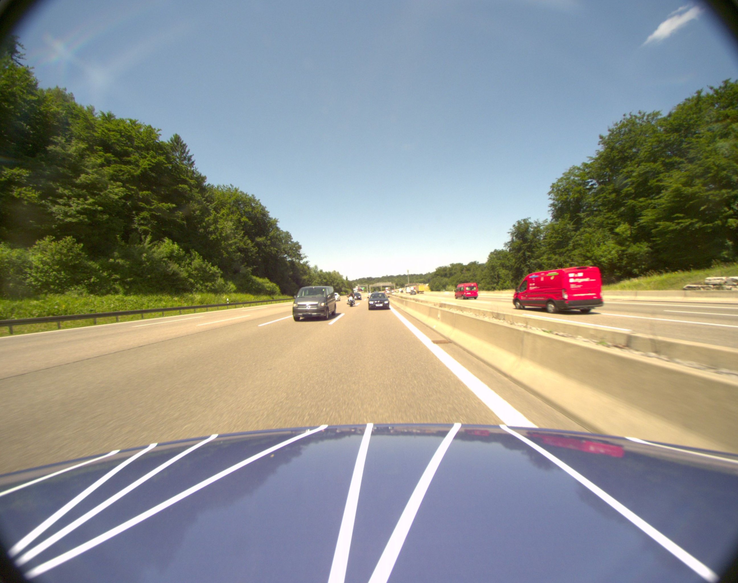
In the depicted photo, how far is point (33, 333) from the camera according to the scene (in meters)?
14.2

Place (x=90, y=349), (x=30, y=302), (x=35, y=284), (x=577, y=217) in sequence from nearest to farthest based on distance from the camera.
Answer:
(x=90, y=349), (x=30, y=302), (x=35, y=284), (x=577, y=217)

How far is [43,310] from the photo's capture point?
55.9ft

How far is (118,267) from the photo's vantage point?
2511cm

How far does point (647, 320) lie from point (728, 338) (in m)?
4.10

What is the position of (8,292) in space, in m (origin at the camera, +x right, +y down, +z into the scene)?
(-22.91, -0.12, 16.40)

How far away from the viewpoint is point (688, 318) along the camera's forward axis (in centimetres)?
1121

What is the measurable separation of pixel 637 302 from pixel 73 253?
36721 mm

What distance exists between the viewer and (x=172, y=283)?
30422 mm

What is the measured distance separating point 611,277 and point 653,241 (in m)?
36.8

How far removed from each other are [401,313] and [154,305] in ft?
80.4

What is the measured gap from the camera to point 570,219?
58.1m

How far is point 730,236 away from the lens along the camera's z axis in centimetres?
2517

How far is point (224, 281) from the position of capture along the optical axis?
42460 mm

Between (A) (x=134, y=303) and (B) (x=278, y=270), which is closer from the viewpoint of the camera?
(A) (x=134, y=303)

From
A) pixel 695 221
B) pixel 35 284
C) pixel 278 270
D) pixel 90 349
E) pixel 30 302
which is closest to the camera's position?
pixel 90 349

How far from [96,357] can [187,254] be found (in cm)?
3377

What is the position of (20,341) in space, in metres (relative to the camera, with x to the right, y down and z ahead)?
(-15.23, 2.05, 11.28)

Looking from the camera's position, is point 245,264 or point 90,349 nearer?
point 90,349

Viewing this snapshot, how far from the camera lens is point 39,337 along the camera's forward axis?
41.2 ft

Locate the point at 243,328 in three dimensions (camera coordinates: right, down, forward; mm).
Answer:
(-6290, 1688, 12831)

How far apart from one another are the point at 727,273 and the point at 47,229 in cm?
5600

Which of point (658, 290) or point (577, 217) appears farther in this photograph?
point (577, 217)
